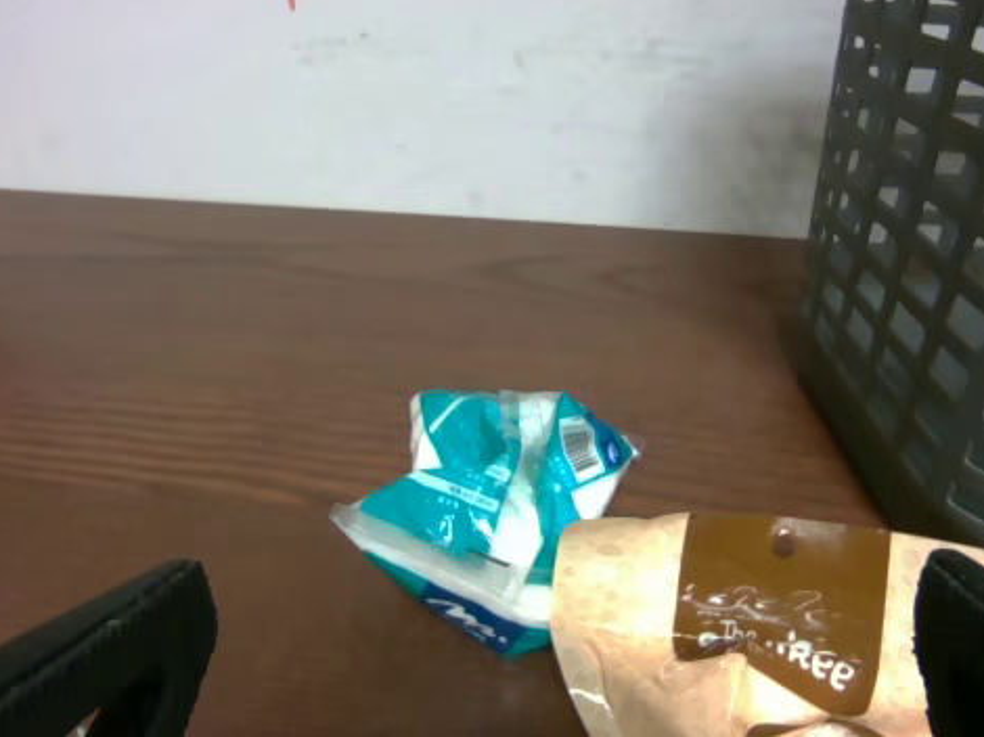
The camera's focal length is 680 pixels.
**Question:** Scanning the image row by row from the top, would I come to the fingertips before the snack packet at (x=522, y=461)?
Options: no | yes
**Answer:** no

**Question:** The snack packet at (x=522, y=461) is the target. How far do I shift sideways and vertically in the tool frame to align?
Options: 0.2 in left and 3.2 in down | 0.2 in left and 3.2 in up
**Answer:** 0.2 in left and 3.2 in down

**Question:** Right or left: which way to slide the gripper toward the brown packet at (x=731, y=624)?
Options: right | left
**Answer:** right

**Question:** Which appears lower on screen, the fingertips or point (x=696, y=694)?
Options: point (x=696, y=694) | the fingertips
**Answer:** point (x=696, y=694)

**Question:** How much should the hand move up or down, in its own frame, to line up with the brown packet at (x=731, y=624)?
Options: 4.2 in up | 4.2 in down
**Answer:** 4.2 in down

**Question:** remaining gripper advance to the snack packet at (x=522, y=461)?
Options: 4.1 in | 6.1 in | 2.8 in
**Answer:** 6.1 in

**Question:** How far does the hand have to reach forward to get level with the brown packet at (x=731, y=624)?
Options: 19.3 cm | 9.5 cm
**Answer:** 9.5 cm

